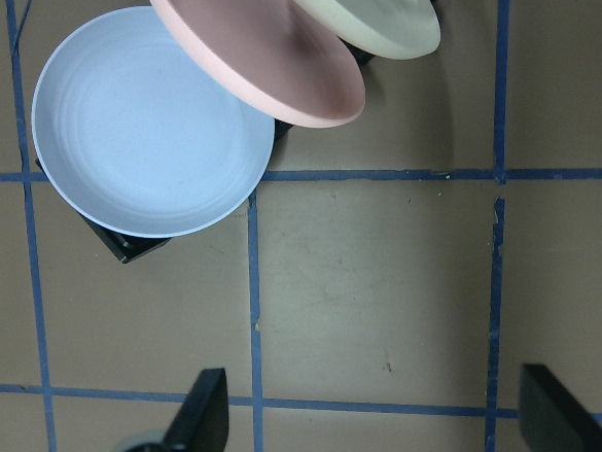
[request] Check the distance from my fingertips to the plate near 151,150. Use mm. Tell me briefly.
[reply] The straight-line distance between the gripper tips and the plate near 151,150 is 367 millimetres.
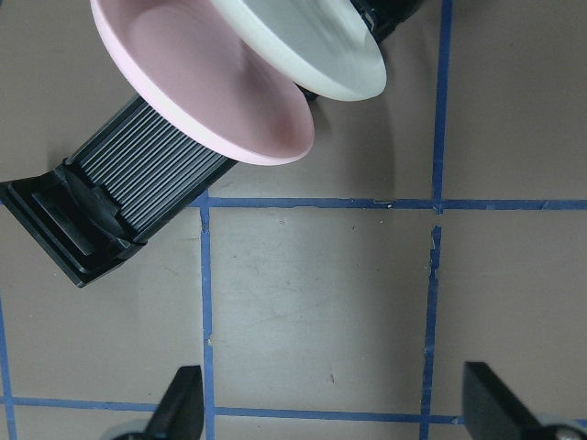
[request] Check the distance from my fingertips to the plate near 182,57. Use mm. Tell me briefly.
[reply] The straight-line distance between the gripper tips and the plate near 182,57 is 262 millimetres.
